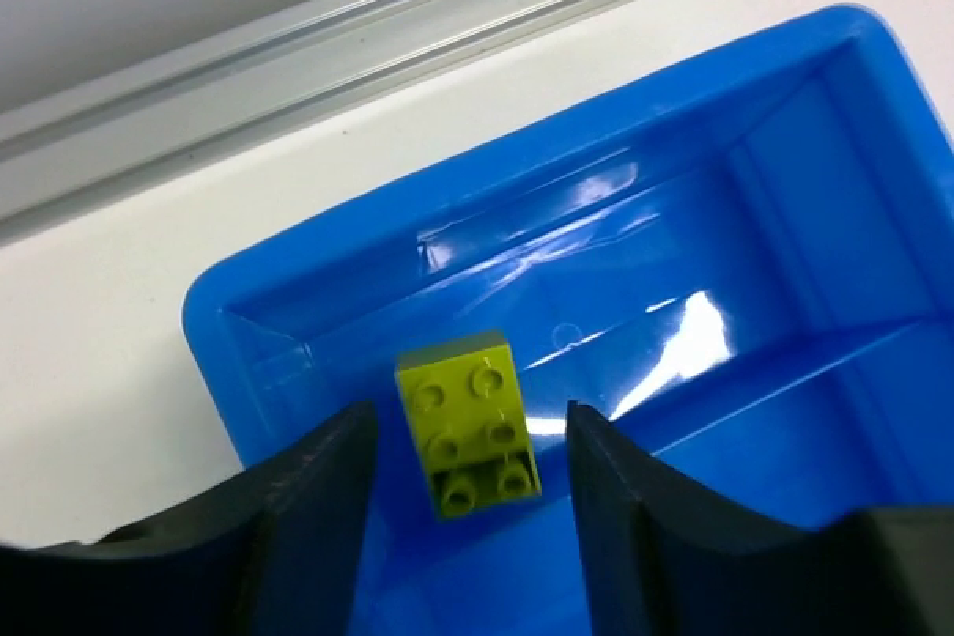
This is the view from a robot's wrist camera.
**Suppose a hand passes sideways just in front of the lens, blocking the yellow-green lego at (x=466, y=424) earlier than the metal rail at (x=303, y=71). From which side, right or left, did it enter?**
Right.

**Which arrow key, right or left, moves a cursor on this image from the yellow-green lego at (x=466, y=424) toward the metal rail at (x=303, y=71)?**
Left.

